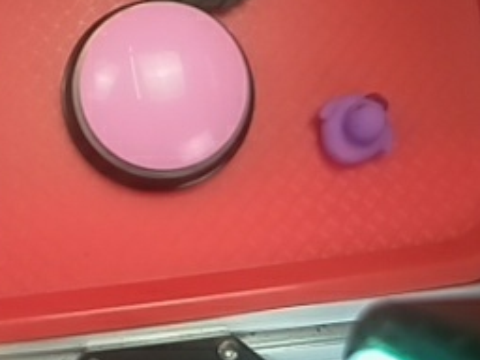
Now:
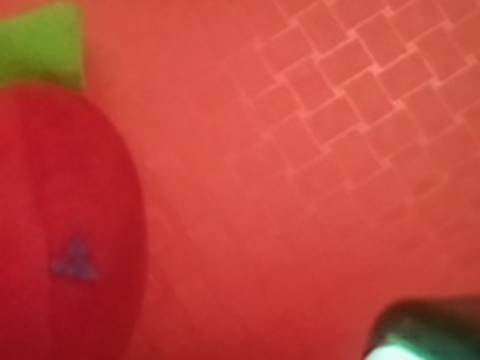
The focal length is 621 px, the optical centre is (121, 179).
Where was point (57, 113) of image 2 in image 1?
out of view
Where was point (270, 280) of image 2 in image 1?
out of view
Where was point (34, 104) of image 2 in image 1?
out of view
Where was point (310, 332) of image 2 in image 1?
out of view
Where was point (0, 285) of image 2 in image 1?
out of view
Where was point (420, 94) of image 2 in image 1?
out of view
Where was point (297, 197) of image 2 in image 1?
out of view
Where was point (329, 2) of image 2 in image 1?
out of view
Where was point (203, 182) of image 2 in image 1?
out of view
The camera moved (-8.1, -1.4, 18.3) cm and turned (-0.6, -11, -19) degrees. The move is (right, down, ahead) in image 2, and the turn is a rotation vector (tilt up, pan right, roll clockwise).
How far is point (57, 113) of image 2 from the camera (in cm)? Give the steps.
In image 1: out of view, so can't triangulate
Estimated depth ≈ 9.2 cm
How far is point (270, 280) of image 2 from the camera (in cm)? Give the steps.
In image 1: out of view, so can't triangulate
Estimated depth ≈ 11.7 cm
